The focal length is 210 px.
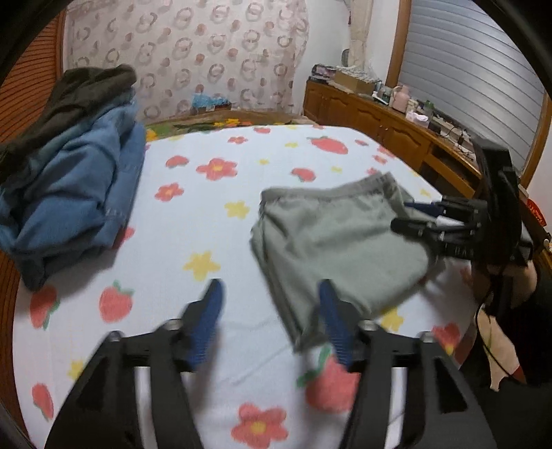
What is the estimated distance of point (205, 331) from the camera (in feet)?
0.262

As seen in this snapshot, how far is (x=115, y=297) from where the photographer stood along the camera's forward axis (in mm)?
129

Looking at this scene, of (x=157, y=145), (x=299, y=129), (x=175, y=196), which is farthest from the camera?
(x=299, y=129)

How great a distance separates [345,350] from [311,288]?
6.7 centimetres

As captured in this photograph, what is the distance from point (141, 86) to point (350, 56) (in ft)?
6.346

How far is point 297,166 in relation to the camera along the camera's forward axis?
0.293 m

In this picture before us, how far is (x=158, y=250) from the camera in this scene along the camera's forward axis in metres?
0.167

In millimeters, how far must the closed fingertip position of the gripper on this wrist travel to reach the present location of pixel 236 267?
45

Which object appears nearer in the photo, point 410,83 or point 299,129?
point 299,129

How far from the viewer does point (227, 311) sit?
14.0 centimetres

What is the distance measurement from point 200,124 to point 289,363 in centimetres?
128.4

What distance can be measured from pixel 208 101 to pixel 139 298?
1.923 meters

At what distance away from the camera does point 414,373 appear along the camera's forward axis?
5.3 centimetres

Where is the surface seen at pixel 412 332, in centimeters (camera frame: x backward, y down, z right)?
(-13.6, 8.1, 11.7)

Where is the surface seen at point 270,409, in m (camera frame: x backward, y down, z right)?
(-0.096, 0.103, 0.000)

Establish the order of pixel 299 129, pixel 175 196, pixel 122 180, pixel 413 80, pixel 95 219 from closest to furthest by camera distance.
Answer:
1. pixel 95 219
2. pixel 122 180
3. pixel 175 196
4. pixel 299 129
5. pixel 413 80

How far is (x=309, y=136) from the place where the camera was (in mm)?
387

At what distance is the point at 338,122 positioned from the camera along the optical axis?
163.4 centimetres

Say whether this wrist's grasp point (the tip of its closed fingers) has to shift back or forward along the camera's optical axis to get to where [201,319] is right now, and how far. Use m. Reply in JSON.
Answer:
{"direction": "back", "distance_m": 0.051}

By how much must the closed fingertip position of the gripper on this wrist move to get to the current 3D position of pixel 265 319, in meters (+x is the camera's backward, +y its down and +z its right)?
(-0.008, 0.024, -0.003)

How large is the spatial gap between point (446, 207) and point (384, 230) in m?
0.098

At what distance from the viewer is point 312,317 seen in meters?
0.126

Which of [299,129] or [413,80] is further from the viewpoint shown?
[413,80]

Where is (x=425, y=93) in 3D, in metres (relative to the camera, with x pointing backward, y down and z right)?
(-1.139, -1.151, 1.272)

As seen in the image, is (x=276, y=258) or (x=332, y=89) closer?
(x=276, y=258)

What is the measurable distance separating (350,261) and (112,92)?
0.303m

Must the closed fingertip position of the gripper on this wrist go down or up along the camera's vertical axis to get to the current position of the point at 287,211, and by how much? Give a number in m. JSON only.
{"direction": "up", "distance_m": 0.052}
